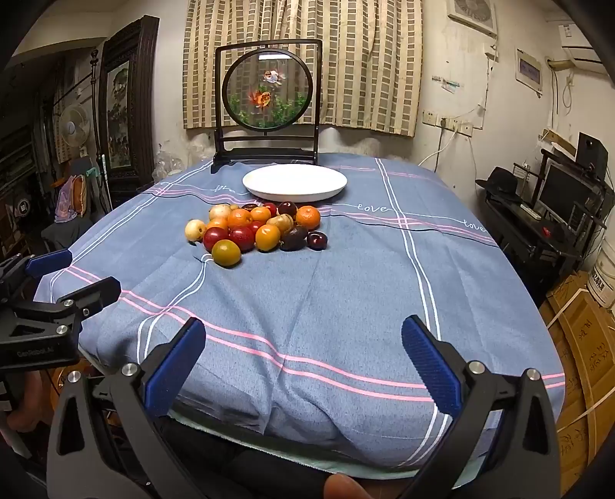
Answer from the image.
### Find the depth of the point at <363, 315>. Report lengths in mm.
252

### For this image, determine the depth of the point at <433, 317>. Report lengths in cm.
24

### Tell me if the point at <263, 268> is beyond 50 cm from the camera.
No

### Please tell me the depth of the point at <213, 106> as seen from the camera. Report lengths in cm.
119

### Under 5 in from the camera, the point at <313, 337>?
No

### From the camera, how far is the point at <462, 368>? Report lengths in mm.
61

